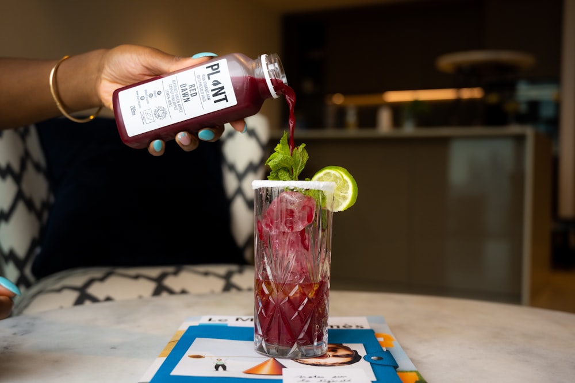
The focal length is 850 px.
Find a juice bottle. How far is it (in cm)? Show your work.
Location: (197, 98)
Opposite edges: (116, 122), (283, 72)
Size in the image = √((283 - 116)² + (122 - 72)²) = 174 px
Actual size ≈ 15.5 cm
Depth = focal length × actual size / size in the image = 850 × 15.5 / 174 = 75.7 cm
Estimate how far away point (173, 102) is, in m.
0.759
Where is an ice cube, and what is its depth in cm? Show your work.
Location: (289, 212)
Opposite edges: (263, 223), (315, 201)
Size in the image = √((315 - 263)² + (223 - 201)²) = 56 px
Actual size ≈ 4.1 cm
Depth = focal length × actual size / size in the image = 850 × 4.1 / 56 = 62.2 cm
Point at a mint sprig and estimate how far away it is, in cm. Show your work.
Location: (286, 161)
Opposite edges: (276, 180), (302, 143)
Size in the image = √((302 - 276)² + (180 - 143)²) = 45 px
Actual size ≈ 3.4 cm
Depth = focal length × actual size / size in the image = 850 × 3.4 / 45 = 64.2 cm
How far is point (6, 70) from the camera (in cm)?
95.4
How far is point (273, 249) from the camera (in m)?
0.631
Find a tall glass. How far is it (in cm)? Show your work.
Location: (291, 266)
Opposite edges: (290, 358), (293, 182)
Size in the image = √((293 - 290)² + (358 - 182)²) = 176 px
Actual size ≈ 13.1 cm
Depth = focal length × actual size / size in the image = 850 × 13.1 / 176 = 63.3 cm
